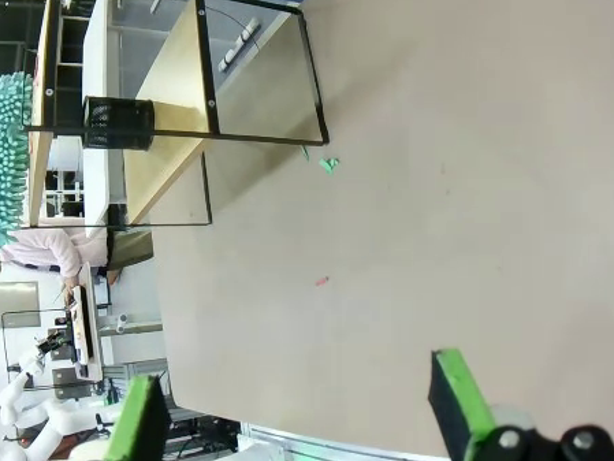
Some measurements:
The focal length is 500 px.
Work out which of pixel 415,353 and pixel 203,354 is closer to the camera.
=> Pixel 415,353.
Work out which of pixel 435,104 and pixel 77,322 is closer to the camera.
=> Pixel 435,104.
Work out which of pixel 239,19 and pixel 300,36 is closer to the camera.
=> Pixel 300,36.
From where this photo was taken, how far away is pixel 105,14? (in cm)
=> Around 201.1 centimetres.
